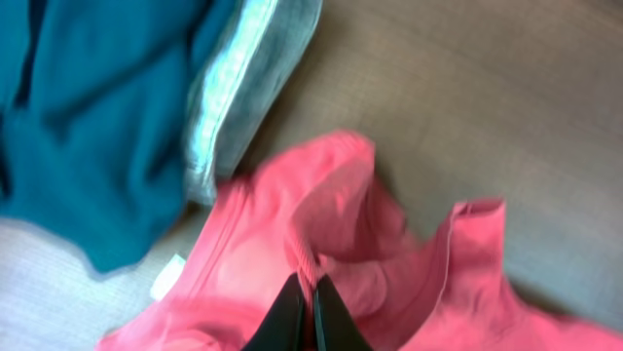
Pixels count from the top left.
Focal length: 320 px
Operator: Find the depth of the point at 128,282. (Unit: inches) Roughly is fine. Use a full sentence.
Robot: Measured from the camera, the point at 128,282 is 11 inches away.
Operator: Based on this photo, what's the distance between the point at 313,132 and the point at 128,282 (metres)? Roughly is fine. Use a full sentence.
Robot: The estimated distance from the point at 128,282 to the point at 313,132 is 0.20 metres.
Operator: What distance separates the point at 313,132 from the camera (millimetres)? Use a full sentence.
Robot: From the lens, the point at 313,132 is about 265 millimetres away.
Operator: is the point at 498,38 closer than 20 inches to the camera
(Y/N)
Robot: Y
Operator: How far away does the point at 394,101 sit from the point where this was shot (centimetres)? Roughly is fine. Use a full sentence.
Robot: The camera is separated from the point at 394,101 by 27 centimetres.
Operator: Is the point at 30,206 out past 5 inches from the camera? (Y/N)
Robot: Y
